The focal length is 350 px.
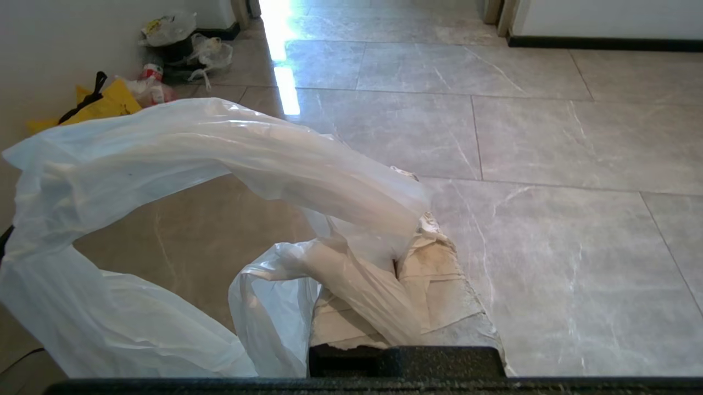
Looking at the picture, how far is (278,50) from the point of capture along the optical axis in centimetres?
152.9

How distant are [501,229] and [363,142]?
18.89 inches

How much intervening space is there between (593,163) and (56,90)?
1.548 m

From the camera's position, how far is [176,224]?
934 mm

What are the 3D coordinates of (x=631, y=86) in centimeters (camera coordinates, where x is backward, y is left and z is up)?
(-126.1, -100.6, 40.5)

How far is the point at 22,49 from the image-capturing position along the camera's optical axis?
89.6 cm

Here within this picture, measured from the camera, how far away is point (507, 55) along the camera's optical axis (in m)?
1.432

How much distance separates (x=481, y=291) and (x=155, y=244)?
795 millimetres

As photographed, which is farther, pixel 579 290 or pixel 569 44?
pixel 569 44

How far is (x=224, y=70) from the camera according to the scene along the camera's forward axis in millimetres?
1434

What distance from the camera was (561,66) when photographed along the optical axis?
1360 mm

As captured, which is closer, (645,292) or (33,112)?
(645,292)

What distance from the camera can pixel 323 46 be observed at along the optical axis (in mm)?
1536

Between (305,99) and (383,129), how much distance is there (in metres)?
0.326

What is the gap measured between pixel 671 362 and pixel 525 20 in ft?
4.135

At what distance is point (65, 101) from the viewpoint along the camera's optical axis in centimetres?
101.9

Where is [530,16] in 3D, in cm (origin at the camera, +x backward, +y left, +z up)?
(-138.3, -70.3, 72.0)

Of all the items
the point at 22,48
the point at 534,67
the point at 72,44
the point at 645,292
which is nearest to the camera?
the point at 645,292

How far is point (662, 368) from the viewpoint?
0.657m

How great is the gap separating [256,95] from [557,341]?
1187 millimetres

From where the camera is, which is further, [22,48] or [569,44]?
[569,44]

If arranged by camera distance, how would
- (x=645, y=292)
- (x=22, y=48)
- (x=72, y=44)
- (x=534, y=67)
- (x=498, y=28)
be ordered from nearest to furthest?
(x=645, y=292) → (x=22, y=48) → (x=72, y=44) → (x=534, y=67) → (x=498, y=28)

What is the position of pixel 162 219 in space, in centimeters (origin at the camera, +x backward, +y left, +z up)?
(-94.5, 50.8, -5.6)
